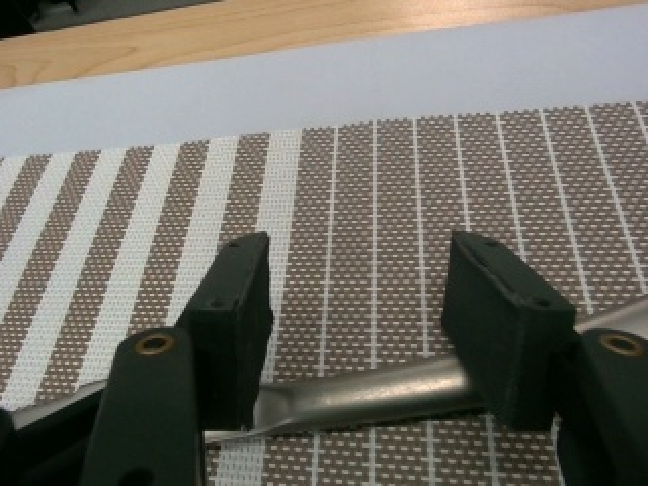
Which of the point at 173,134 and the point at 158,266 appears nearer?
the point at 158,266

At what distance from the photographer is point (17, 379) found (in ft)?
0.412

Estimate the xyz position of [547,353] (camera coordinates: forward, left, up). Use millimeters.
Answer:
(68, -35, -17)

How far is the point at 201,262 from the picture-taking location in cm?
13.4

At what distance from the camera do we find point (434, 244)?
122 mm

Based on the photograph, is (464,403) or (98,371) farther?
(98,371)

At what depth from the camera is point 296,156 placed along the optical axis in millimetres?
148

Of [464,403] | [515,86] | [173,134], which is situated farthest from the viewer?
[173,134]

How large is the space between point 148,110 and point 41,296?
3.26 inches

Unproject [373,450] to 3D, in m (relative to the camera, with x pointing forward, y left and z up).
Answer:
(0.099, -0.011, -0.047)

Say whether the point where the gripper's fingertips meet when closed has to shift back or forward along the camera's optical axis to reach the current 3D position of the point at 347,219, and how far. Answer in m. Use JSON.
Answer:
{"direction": "forward", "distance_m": 0.019}

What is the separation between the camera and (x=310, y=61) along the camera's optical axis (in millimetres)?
172

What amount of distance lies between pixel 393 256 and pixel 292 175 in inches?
1.77

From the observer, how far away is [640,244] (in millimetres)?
111

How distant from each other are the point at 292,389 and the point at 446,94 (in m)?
0.108

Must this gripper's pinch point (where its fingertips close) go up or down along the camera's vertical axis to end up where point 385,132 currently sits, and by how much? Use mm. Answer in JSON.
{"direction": "up", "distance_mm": 43}

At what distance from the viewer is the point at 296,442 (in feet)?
0.337

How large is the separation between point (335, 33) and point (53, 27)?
5.872 ft

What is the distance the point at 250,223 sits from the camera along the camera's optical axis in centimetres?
13.8

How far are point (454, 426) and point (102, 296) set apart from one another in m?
0.107

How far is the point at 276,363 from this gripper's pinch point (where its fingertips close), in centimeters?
3.2

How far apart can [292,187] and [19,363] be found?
97 mm

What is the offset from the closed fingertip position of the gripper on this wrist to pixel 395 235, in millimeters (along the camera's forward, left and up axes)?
(13, -12, 8)

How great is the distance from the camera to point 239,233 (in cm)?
13.6

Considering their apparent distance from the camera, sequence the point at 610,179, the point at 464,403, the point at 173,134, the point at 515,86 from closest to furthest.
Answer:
1. the point at 464,403
2. the point at 610,179
3. the point at 515,86
4. the point at 173,134

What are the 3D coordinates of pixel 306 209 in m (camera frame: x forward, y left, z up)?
(0.136, 0.005, 0.010)
